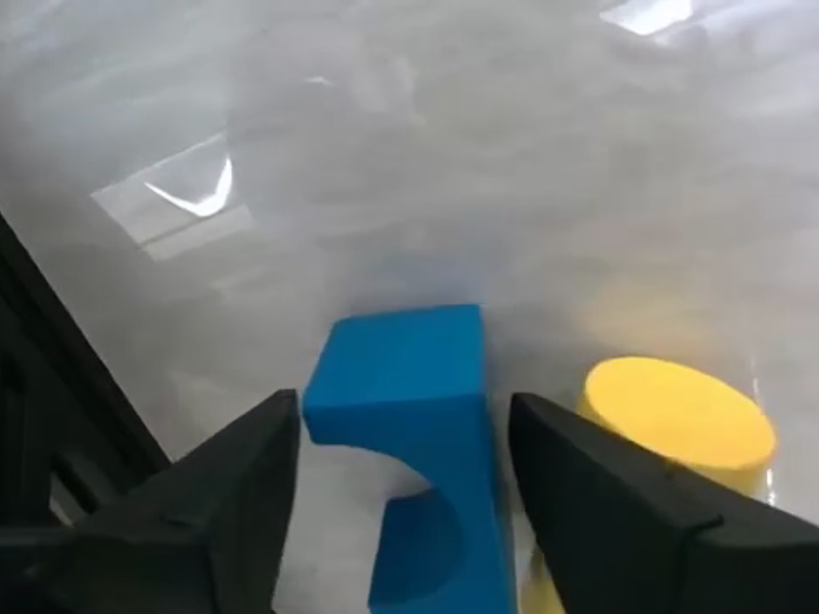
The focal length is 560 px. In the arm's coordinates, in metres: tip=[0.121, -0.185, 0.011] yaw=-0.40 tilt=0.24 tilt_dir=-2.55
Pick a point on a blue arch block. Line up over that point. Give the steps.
Blue arch block: pixel (406, 424)
Spot straight below the gripper: (407, 414)
Offset right in the image ≈ 0.001 m
Offset up in the image ≈ 0.009 m
Image right, in the arm's axes = (cos(yaw), sin(yaw)) = (cos(-0.40), sin(-0.40)) = (0.921, -0.389)
Image up, in the arm's axes = (-sin(yaw), cos(yaw)) = (0.389, 0.921)
Move = offset right × image right + offset up × image up = 0.001 × (0.921, -0.389) + 0.009 × (0.389, 0.921) = (0.004, 0.008) m
Goal = tip + move = (0.121, -0.185) + (0.004, 0.008) = (0.125, -0.177) m
Length of the move = √(0.004² + 0.008²) = 0.009 m
Lined up already (within 0.02 m)? 0.009 < 0.02, so yes
